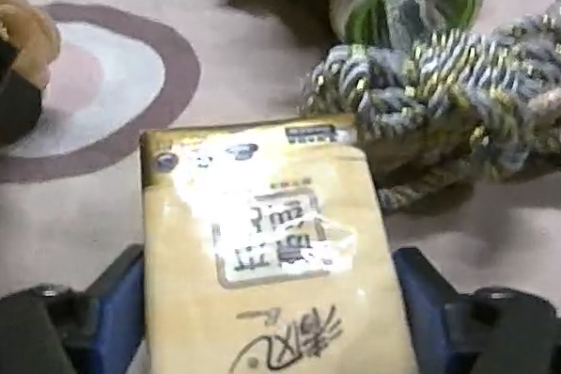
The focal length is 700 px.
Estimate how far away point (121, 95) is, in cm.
23.3
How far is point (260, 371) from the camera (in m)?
0.110
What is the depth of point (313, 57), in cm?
24.2
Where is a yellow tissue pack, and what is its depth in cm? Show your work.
Position in the image: (273, 272)
Endpoints: (144, 286), (393, 265)
Size in pixels = sqrt((393 - 144)**2 + (286 - 265)**2) = 250 px
Actual size ~ 4.5 cm
Distance = focal length * actual size / size in pixels = 700 * 4.5 / 250 = 12.6 cm
